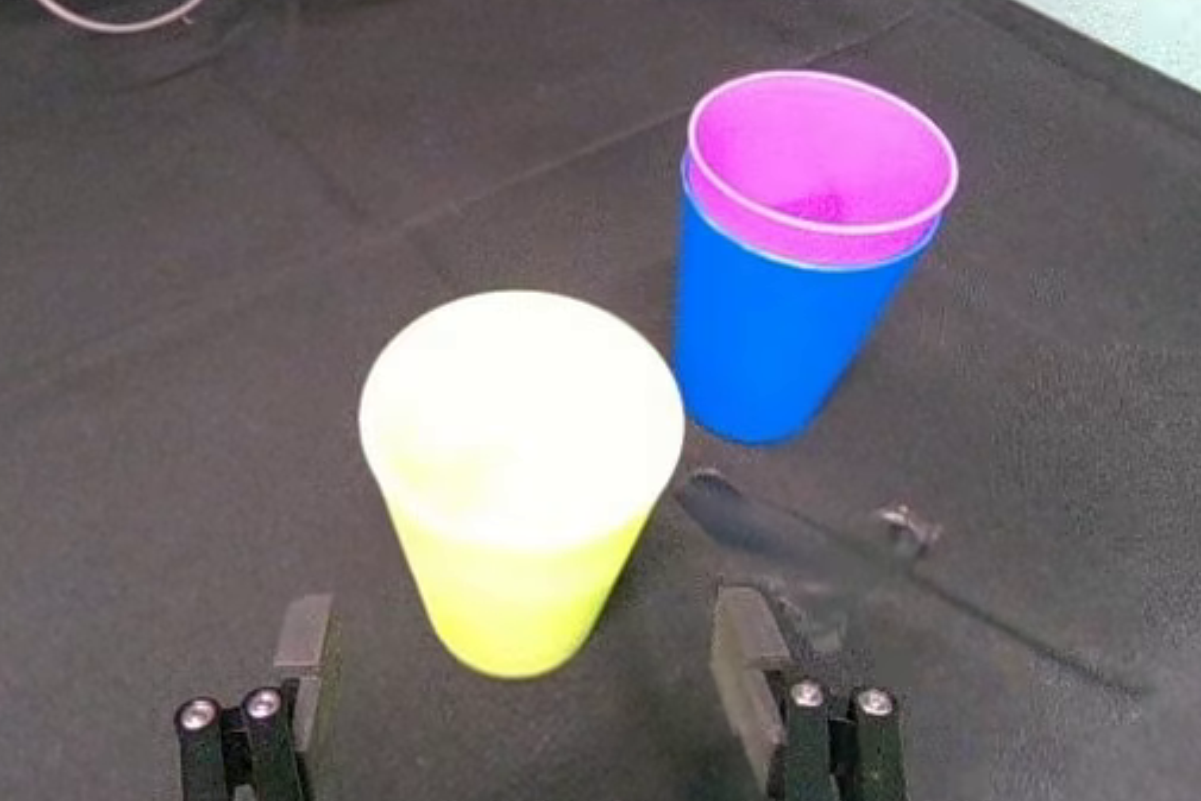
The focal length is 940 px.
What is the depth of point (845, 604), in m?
0.244
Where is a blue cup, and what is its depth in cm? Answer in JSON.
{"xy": [771, 329], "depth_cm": 23.5}
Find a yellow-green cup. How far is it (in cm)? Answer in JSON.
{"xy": [522, 414], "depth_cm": 19.5}
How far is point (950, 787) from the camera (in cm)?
21.3
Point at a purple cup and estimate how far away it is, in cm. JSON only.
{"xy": [819, 169], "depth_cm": 26.3}
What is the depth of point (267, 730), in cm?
14.8
